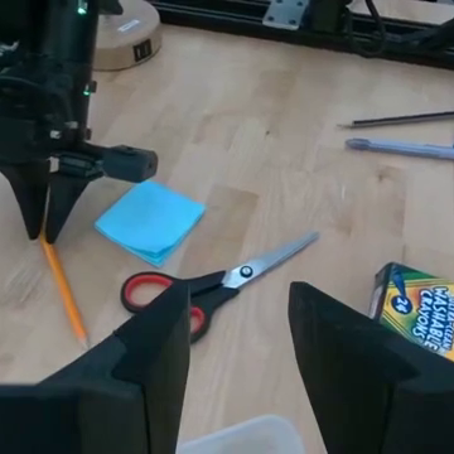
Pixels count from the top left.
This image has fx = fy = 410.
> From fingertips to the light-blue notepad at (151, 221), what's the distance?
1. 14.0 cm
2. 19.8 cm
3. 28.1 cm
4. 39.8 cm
3
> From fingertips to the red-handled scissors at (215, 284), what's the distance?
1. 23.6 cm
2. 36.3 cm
1
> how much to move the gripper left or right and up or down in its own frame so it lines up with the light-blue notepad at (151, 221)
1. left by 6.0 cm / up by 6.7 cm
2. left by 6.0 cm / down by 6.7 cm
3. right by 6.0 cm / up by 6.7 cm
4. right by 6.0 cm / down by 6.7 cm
2
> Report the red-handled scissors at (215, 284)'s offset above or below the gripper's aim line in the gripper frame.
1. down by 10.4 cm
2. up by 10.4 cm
1
